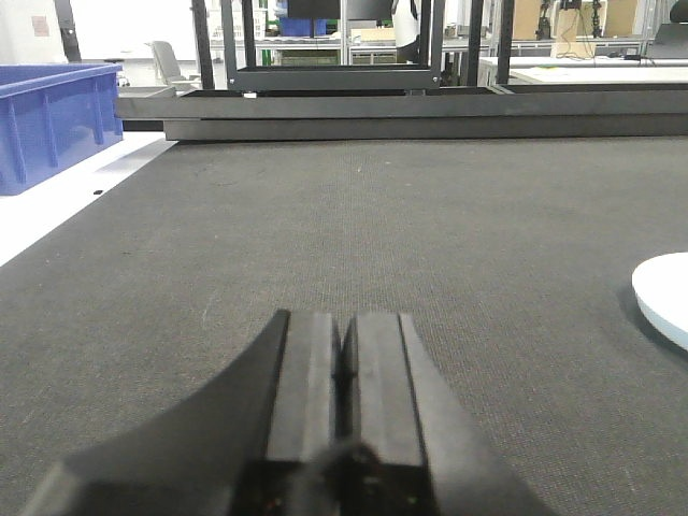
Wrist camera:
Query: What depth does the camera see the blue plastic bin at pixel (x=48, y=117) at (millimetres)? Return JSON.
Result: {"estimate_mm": 879}
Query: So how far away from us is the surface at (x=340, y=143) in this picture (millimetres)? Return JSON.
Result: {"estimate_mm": 982}
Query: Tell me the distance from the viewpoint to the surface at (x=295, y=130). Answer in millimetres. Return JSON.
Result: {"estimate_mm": 1007}
